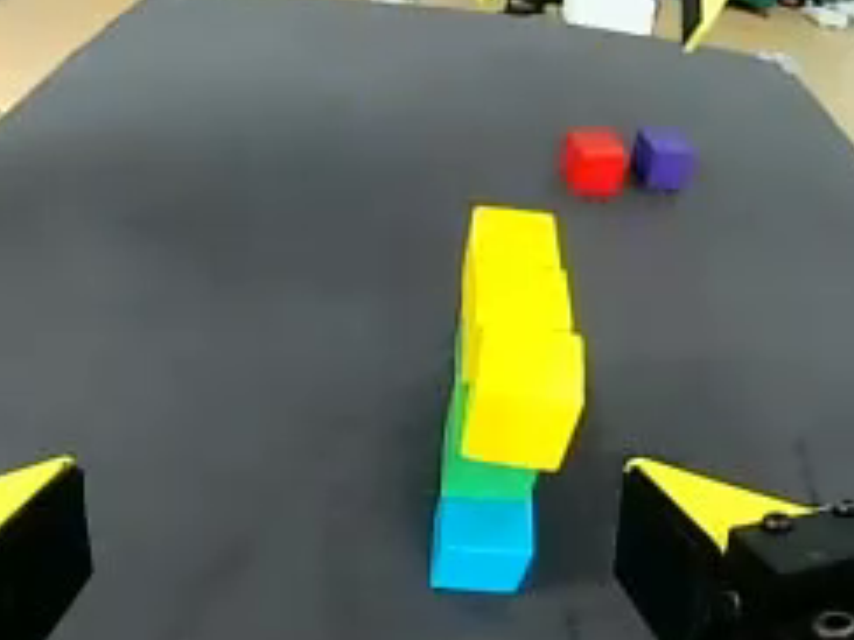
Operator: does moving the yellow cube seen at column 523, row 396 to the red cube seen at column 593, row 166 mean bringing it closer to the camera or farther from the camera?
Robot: Farther.
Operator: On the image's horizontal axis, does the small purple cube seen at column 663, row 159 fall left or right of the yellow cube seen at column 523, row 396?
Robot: Right.
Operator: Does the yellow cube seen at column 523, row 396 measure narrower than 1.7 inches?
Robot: Yes.
